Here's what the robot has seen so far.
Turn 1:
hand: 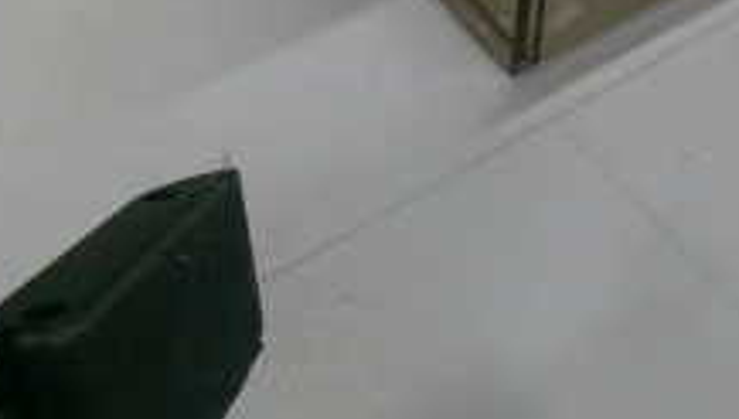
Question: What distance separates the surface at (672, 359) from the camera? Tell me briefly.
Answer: Depth: 13.7cm.

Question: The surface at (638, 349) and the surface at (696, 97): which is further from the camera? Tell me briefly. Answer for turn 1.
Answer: The surface at (696, 97) is further away.

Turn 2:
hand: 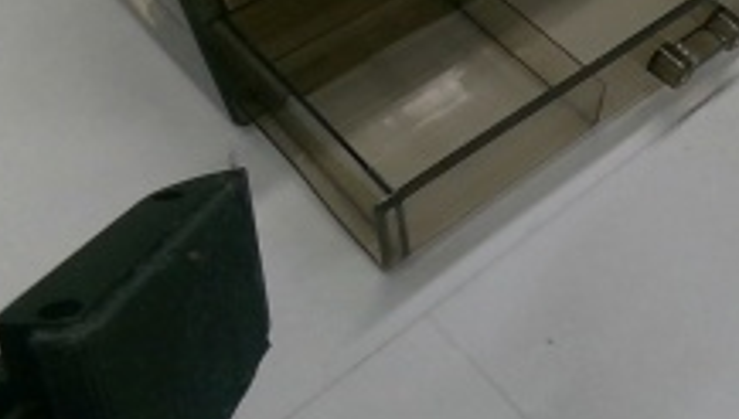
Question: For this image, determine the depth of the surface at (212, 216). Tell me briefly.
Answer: Maybe 8.9cm.

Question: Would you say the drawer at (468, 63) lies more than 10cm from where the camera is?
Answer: yes

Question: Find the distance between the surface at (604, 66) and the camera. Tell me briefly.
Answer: I'd say 19.3cm.

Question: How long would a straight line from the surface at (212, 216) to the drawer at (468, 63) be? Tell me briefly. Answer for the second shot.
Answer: Close to 16.1cm.

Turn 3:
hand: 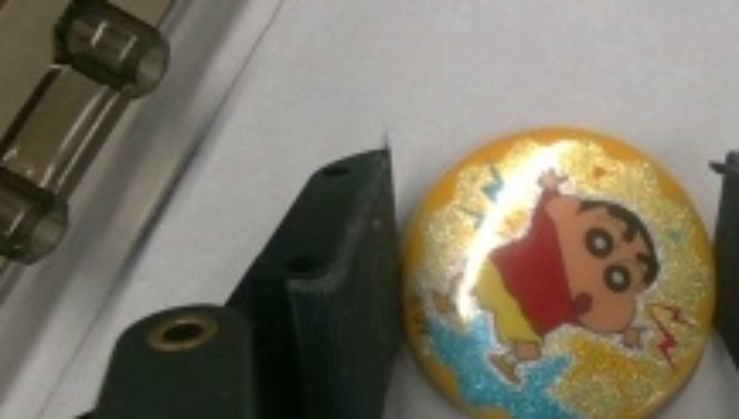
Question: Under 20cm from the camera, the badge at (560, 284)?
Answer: yes

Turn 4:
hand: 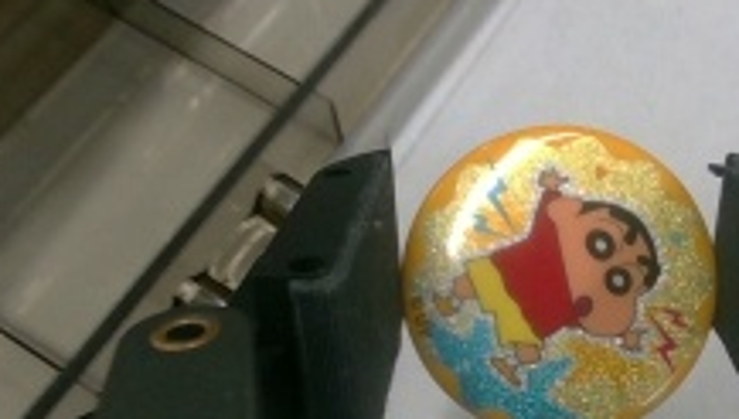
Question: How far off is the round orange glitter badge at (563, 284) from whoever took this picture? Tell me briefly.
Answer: 9.4cm from the camera.

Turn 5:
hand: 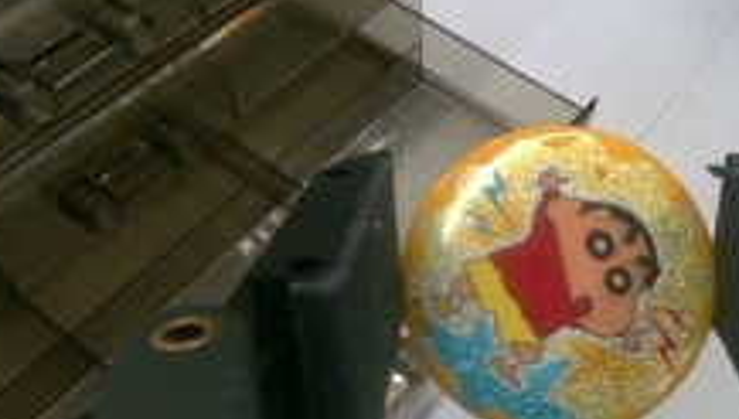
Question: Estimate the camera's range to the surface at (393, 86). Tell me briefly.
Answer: About 26.8cm from the camera.

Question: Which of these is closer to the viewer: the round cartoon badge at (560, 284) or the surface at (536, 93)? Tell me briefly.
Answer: The nearer one is the round cartoon badge at (560, 284).

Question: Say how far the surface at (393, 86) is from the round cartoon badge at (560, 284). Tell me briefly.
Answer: About 18.2cm apart.

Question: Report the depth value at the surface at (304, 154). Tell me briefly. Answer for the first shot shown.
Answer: Roughly 17.8cm from the viewpoint.

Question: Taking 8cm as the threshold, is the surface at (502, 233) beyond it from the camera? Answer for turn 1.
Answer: yes

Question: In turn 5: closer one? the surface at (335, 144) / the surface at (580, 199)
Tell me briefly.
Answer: the surface at (580, 199)

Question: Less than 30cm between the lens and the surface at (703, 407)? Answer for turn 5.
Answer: yes

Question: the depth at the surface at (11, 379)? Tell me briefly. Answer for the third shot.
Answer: Maybe 11.0cm.

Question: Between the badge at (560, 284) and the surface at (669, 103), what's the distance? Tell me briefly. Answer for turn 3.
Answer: Roughly 3.4cm in a straight line.

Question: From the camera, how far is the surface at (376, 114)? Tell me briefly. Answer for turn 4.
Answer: About 17.6cm from the camera.

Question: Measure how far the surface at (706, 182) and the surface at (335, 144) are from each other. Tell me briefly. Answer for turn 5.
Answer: Around 12.7cm, point to point.

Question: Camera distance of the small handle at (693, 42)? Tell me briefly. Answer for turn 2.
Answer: It's roughly 21.1cm from the lens.

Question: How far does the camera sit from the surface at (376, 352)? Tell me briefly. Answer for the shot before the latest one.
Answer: It's 9.3cm away.

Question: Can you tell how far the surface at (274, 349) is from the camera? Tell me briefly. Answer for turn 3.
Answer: Somewhere near 7.5cm.

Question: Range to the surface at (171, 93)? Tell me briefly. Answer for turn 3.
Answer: Its depth is about 11.8cm.

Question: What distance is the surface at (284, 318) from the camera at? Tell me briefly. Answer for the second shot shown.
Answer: 19.3cm or so.

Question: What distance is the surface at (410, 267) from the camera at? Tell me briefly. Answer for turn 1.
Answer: About 15.7cm from the camera.

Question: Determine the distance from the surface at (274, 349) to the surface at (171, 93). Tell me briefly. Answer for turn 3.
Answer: Just about 5.6cm.

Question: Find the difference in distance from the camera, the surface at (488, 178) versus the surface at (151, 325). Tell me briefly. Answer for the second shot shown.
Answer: Something like 11.9cm.

